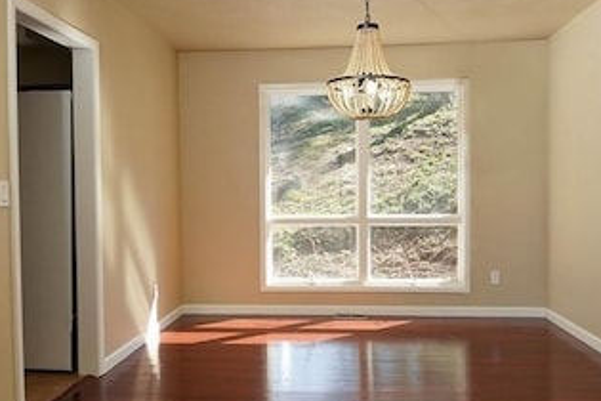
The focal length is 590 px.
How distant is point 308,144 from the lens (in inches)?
219

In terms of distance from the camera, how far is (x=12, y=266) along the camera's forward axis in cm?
275

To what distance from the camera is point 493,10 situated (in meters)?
4.35

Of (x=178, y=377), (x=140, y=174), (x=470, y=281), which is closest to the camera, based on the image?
(x=178, y=377)

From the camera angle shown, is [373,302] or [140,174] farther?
[373,302]

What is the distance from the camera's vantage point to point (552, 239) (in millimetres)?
5142

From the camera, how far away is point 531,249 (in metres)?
5.32

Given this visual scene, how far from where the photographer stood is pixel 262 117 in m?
5.52

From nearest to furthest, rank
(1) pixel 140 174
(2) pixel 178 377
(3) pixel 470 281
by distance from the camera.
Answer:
1. (2) pixel 178 377
2. (1) pixel 140 174
3. (3) pixel 470 281

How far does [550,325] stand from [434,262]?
1106mm

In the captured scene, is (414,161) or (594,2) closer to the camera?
(594,2)

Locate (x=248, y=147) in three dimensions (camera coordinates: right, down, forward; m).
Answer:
(-0.48, -0.49, 5.53)

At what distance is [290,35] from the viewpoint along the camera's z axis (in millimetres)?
4967

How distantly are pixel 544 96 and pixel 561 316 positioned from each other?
6.25ft

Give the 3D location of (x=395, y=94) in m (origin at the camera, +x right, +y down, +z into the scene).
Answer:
(0.57, -0.63, 3.53)

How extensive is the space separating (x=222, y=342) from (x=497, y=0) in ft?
10.4

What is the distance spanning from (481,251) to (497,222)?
29 cm

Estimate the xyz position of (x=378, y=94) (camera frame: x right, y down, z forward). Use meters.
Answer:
(0.46, -0.62, 3.48)

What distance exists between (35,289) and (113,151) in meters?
1.02

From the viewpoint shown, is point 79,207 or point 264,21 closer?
point 79,207

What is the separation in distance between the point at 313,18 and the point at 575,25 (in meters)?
2.00

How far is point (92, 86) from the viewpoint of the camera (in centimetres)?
367

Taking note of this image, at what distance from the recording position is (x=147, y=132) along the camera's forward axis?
185 inches
